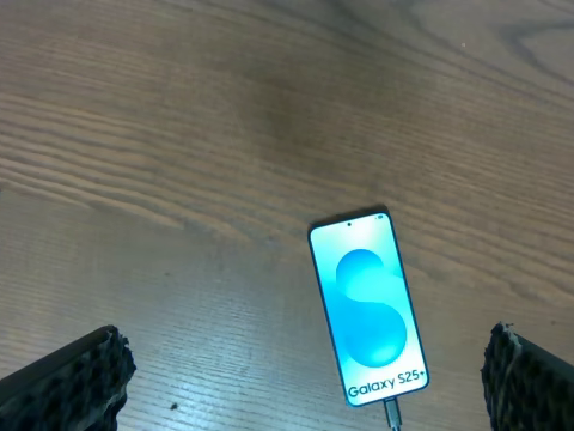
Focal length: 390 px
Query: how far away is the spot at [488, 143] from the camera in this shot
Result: Estimated at 35.3 cm.
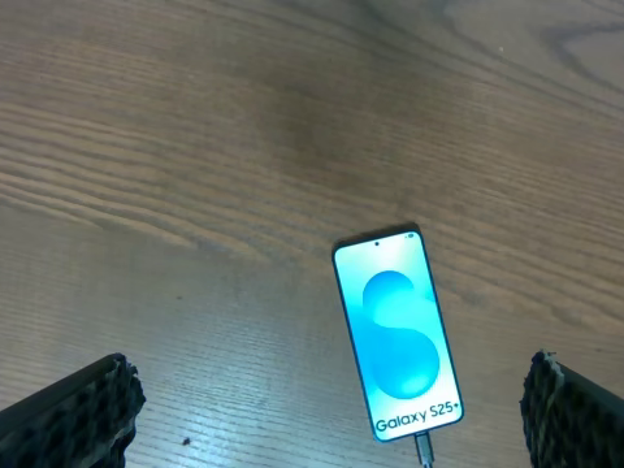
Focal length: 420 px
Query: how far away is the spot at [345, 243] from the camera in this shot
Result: Estimated at 34.1 cm.
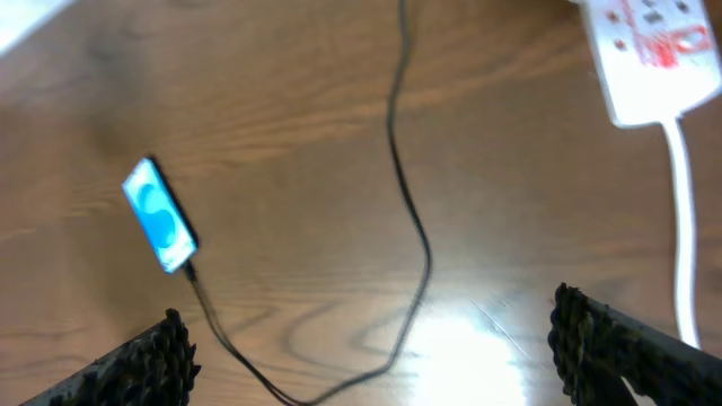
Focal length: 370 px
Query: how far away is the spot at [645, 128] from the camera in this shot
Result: Estimated at 28.2 cm.
